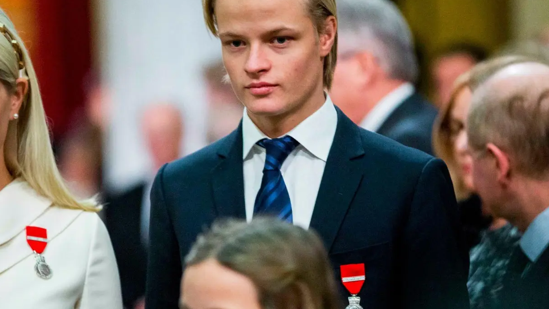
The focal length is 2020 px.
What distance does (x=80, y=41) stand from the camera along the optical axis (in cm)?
1992

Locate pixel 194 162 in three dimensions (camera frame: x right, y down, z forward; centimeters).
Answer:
(-22, 2, 555)

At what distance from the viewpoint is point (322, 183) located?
5.12 metres

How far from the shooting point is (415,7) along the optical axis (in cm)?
1792

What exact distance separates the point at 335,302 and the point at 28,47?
327 centimetres

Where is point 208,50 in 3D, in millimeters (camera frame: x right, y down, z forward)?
(-641, -1011, 19690)

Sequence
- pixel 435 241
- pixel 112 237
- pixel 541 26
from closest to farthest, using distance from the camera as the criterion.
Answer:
1. pixel 435 241
2. pixel 112 237
3. pixel 541 26

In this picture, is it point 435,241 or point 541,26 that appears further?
point 541,26

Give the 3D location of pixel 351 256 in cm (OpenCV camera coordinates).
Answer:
(19, 25, 497)

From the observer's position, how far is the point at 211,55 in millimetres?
19519

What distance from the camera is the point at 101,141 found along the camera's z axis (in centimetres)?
1560

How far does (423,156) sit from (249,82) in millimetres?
485

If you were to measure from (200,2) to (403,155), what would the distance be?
47.5 ft

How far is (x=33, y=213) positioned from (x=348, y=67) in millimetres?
4227

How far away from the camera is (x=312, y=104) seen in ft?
17.2

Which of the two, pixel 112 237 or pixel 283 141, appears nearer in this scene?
pixel 283 141

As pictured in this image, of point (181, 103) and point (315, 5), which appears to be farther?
point (181, 103)

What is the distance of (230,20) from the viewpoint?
5.08 metres

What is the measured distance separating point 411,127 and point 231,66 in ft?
14.2

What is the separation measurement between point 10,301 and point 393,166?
3.83 ft

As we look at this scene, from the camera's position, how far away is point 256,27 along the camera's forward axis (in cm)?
500

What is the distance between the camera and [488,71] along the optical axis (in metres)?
7.66

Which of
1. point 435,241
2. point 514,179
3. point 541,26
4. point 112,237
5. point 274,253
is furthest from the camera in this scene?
point 541,26
